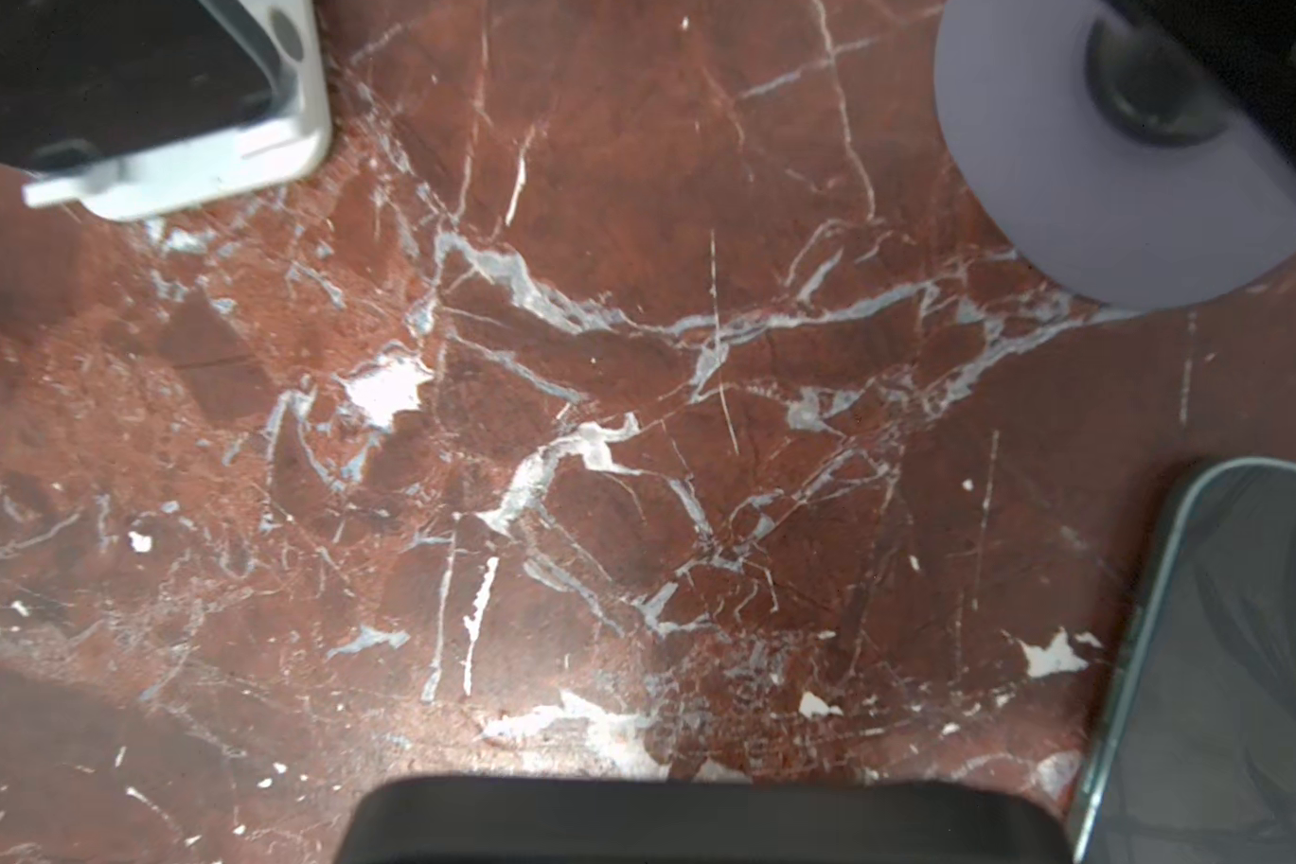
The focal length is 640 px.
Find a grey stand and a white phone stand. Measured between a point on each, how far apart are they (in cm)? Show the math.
Grey stand: at (1144, 195), depth ≈ 12.3 cm
White phone stand: at (235, 160), depth ≈ 14.1 cm
Offset in the image plane ≈ 18.9 cm
Depth offset = 14.1 − 12.3 = 1.8 cm
Total distance = √(offset in the image plane² + depth offset²) = √(18.9² + 1.8²) = 19.0 cm
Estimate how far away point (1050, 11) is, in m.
0.123
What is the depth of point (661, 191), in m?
0.138
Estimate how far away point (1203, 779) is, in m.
0.122
